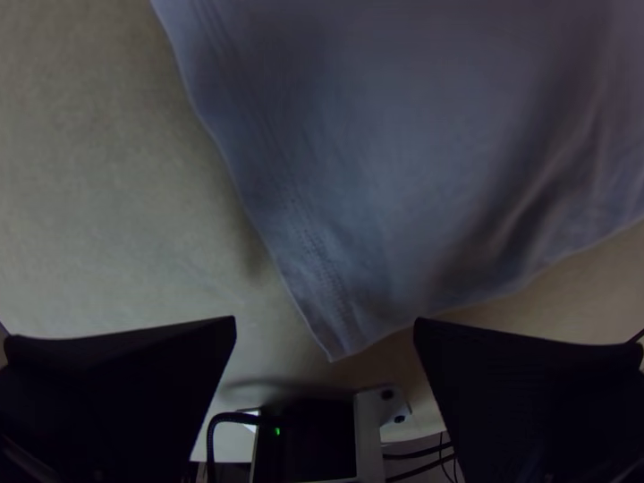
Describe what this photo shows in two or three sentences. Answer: A piece of fabric with stitched hems lies on a pale, plain surface, with one corner pointing towards the bottom of the photo. Two dark gripper fingers come in from the lower left and lower right. Between them, at the bottom edge, are some cables and a device with a small lit indicator.
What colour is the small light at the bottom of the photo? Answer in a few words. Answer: Bright green
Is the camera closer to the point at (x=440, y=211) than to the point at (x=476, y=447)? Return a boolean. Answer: false
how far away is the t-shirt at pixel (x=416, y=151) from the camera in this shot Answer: The t-shirt at pixel (x=416, y=151) lies at roughly 9.7 centimeters from the camera.
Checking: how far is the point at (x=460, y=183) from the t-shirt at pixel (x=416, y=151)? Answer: The distance of the point at (x=460, y=183) from the t-shirt at pixel (x=416, y=151) is about 2.1 centimeters.
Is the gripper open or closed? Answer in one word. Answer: Open
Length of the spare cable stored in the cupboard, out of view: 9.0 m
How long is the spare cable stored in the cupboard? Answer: The spare cable is 9.0 m long.
